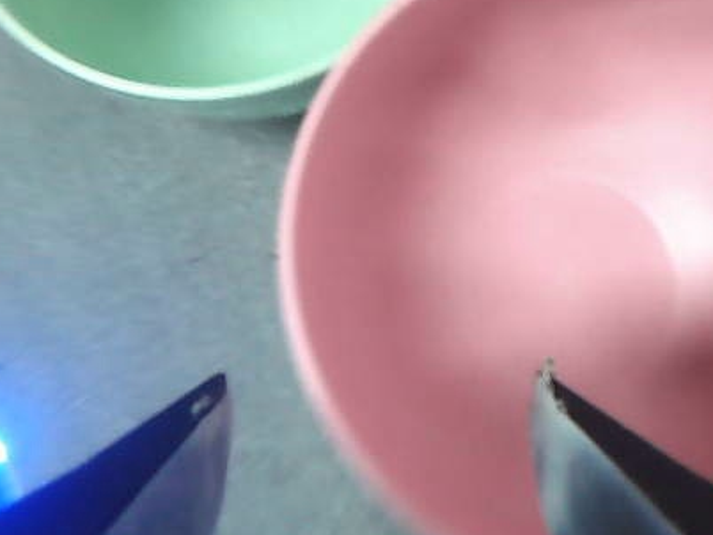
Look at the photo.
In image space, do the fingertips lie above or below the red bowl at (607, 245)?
Below.
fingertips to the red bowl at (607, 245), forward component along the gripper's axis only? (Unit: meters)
~0.108 m.
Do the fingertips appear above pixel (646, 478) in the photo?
Yes.
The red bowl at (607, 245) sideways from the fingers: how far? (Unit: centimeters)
6.8 cm right.
